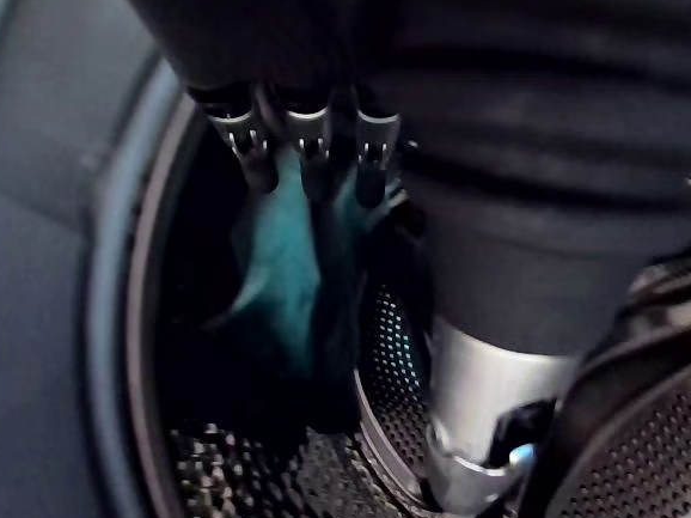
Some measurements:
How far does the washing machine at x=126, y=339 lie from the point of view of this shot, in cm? 20.0 centimeters
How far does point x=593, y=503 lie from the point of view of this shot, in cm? 36.6 centimeters
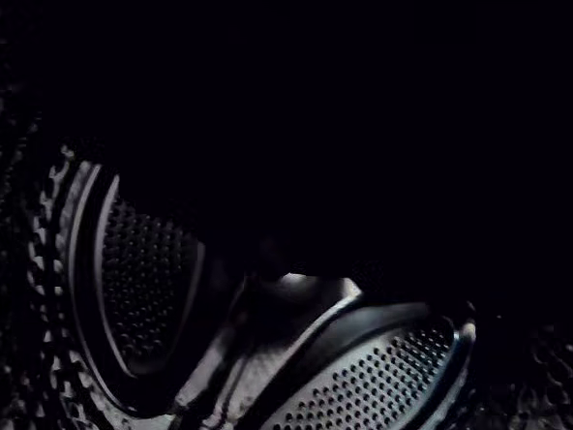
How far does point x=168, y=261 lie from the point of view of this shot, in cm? 37.6 centimeters
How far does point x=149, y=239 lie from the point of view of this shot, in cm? 35.1 centimeters
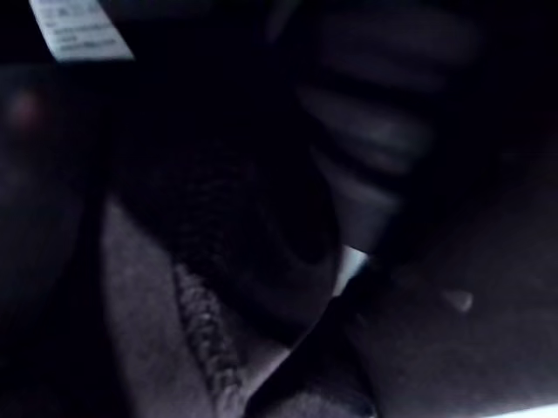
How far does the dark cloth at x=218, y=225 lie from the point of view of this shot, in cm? 5.7 centimeters
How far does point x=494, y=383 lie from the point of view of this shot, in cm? 7.2 centimeters
